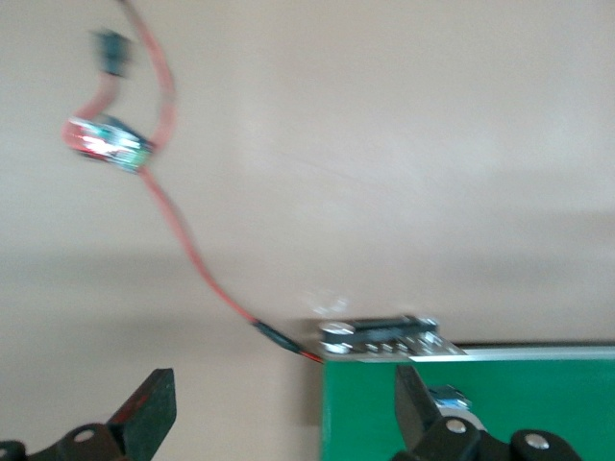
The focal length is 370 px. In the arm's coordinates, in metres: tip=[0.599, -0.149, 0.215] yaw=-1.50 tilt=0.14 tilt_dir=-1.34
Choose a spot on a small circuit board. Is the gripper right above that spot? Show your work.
Small circuit board: pixel (108, 144)
Where the gripper would land: (271, 280)
Error right in the image ~ -0.151 m
Error up in the image ~ 0.138 m
Image right, in the arm's axes = (cos(yaw), sin(yaw)) = (cos(-1.50), sin(-1.50)) = (0.071, -0.997)
Image up, in the arm's axes = (-sin(yaw), cos(yaw)) = (0.997, 0.071)
Move = error right * image right + error up * image up = -0.151 * (0.071, -0.997) + 0.138 * (0.997, 0.071) = (0.127, 0.160) m
New position = tip + move = (0.599, -0.149) + (0.127, 0.160) = (0.726, 0.011) m
Length of the move = sqrt(0.127**2 + 0.160**2) = 0.204 m
Lined up (within 0.02 m)? 0.204 >= 0.02, so no
